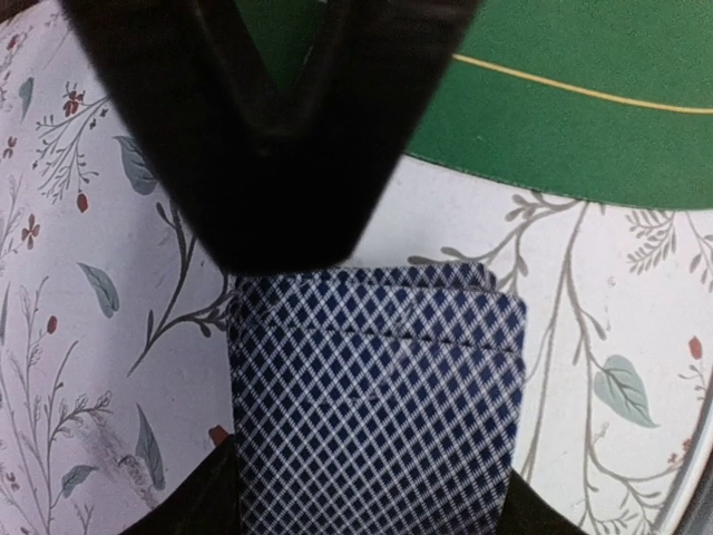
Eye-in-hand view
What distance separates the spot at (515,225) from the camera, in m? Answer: 0.099m.
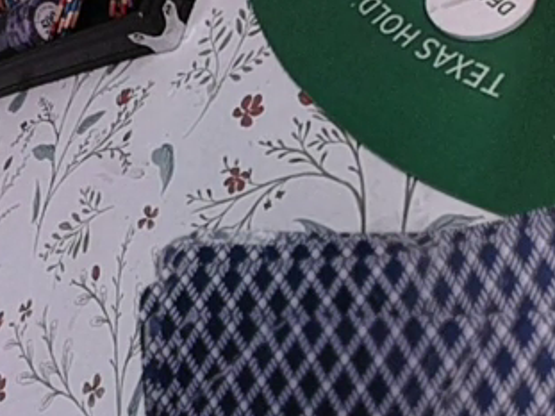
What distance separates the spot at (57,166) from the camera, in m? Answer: 0.341m.
